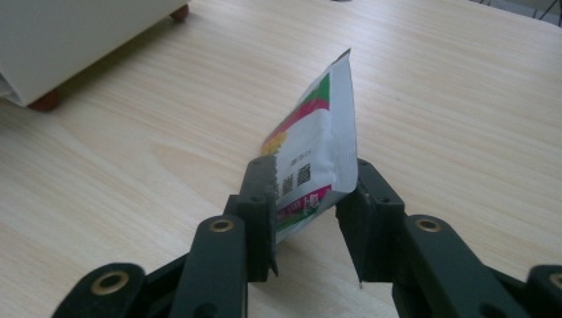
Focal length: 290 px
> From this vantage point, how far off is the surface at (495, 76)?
The camera is 24.0 cm from the surface at (495, 76).
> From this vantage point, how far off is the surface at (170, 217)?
The camera is 13.5 cm from the surface at (170, 217).
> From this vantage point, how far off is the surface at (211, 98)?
The camera is 18.5 cm from the surface at (211, 98).
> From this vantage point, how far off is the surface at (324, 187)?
The camera is 8.1 cm from the surface at (324, 187).
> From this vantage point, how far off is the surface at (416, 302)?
The camera is 6.6 cm from the surface at (416, 302).
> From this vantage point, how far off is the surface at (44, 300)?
The camera is 10.9 cm from the surface at (44, 300).
